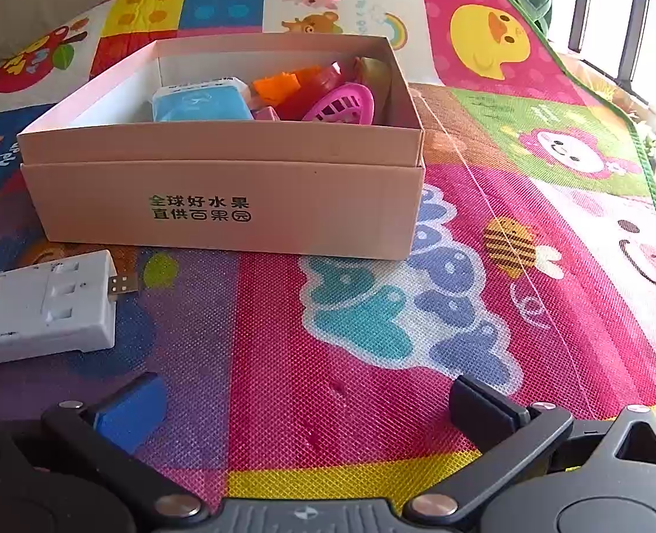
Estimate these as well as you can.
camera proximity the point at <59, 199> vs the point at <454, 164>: the point at <59, 199>
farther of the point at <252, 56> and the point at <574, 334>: the point at <252, 56>
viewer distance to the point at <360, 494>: 12.4 cm
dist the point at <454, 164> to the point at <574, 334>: 15.6 cm
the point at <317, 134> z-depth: 17.1 cm
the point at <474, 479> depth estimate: 6.3 cm
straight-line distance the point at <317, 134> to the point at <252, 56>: 19.9 cm
